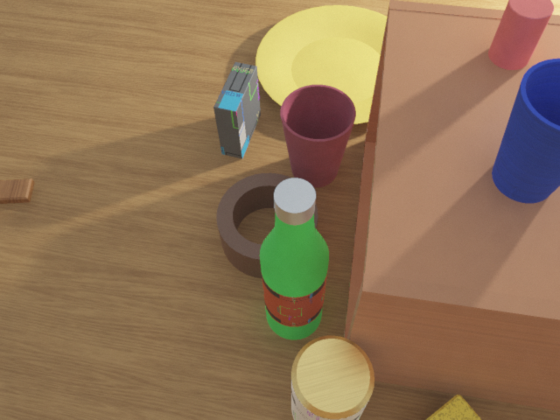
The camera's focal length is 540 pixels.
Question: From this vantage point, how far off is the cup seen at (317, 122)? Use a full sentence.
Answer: Looking through the camera, the cup seen at (317, 122) is about 65.6 cm away.

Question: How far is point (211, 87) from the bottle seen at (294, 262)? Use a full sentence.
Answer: The actual distance between point (211, 87) and the bottle seen at (294, 262) is close to 40.6 cm.

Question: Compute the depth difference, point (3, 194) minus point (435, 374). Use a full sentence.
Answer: Relative to point (435, 374), point (3, 194) is further back by 16.3 cm.

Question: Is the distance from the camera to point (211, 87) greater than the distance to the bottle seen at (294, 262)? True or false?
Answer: True.

